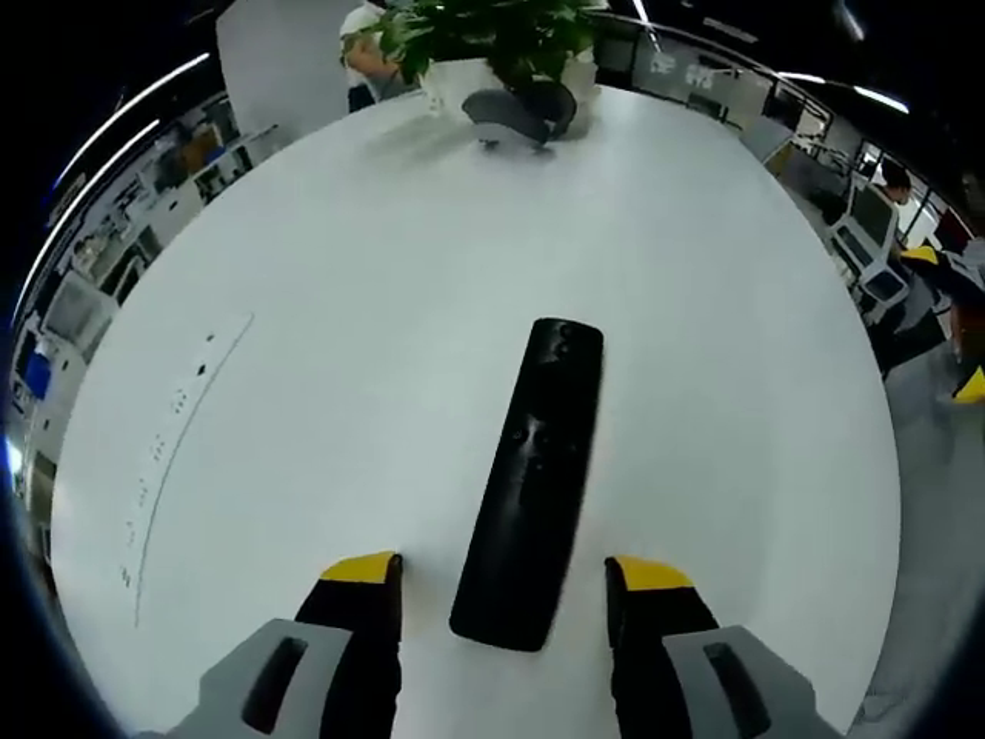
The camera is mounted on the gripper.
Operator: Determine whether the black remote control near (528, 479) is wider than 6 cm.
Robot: nope
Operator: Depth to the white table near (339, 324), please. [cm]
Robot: 18.9 cm
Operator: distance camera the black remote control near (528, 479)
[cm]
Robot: 13.1 cm
